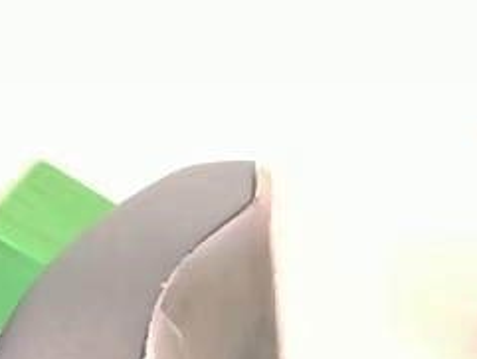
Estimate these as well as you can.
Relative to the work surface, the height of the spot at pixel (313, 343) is 0.000 m.
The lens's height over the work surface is 0.201 m.
